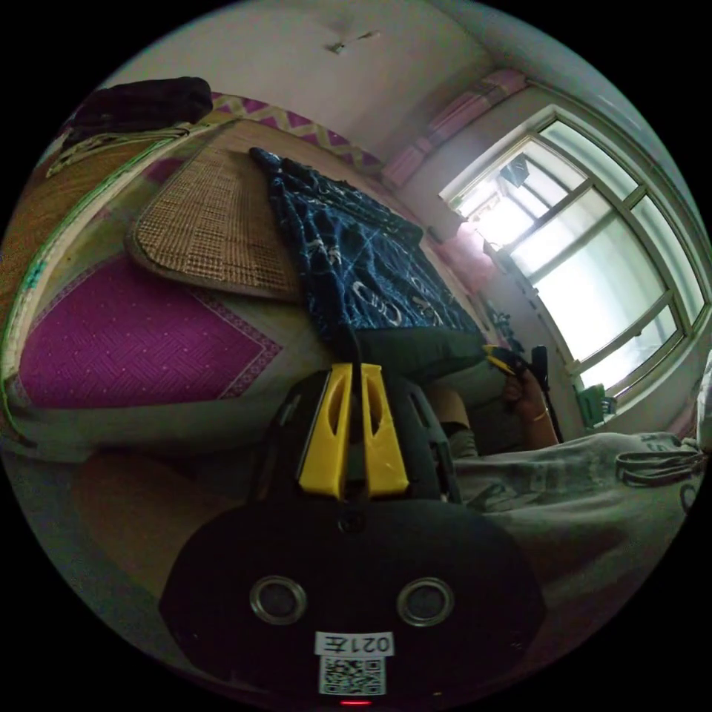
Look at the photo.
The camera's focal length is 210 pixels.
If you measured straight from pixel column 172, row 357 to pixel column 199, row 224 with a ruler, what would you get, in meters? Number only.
0.205
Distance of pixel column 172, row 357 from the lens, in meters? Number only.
0.143
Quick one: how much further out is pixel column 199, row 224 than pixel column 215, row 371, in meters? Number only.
0.033
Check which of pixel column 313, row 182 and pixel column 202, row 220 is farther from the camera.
pixel column 313, row 182
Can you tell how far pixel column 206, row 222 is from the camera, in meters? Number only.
0.209
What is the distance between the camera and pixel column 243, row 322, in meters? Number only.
0.205
